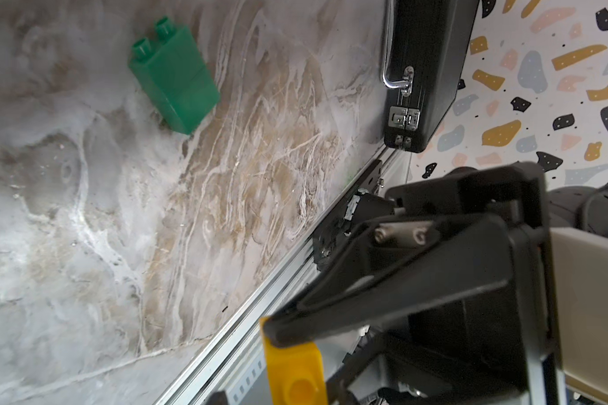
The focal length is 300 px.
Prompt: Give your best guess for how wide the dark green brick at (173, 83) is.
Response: approx. 0.035 m

